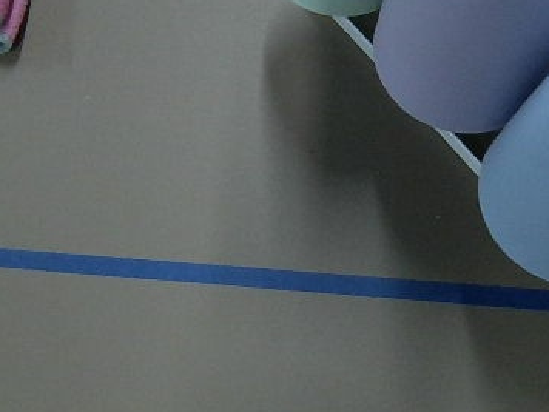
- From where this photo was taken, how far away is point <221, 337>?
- 354 mm.
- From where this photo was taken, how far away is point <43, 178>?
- 391 mm.
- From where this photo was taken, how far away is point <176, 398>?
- 350 mm.
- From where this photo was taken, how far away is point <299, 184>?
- 366 mm.
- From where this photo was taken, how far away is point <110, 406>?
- 354 mm.
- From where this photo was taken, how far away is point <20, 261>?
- 381 mm.
